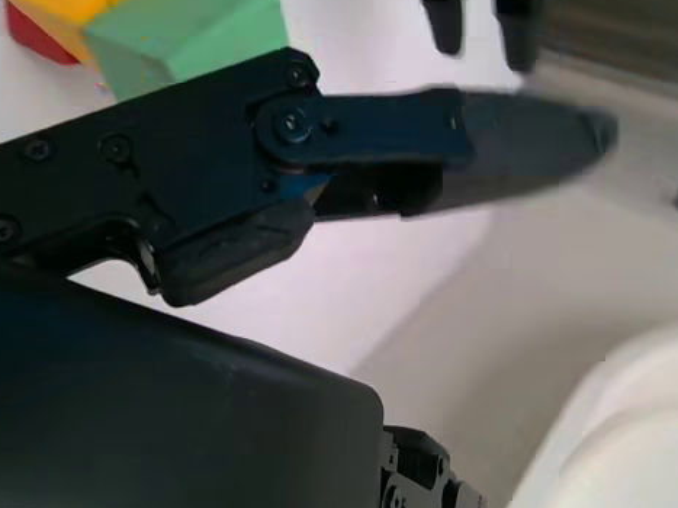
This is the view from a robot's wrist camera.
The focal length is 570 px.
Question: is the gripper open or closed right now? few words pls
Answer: looks closed

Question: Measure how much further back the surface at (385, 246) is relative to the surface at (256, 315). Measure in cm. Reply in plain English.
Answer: The surface at (385, 246) sits deeper in the scene than the surface at (256, 315), by 15.7 cm.

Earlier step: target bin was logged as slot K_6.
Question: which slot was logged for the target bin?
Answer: The target bin was logged as slot K_6.

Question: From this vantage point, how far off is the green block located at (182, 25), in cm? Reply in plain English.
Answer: Looking through the camera, the green block located at (182, 25) is about 17.4 cm away.

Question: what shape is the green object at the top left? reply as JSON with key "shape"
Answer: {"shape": "block"}

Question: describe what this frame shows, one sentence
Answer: A close-up of a black robot gripper over a pale surface, with colored blocks at the top left and a rounded white object at the bottom right.

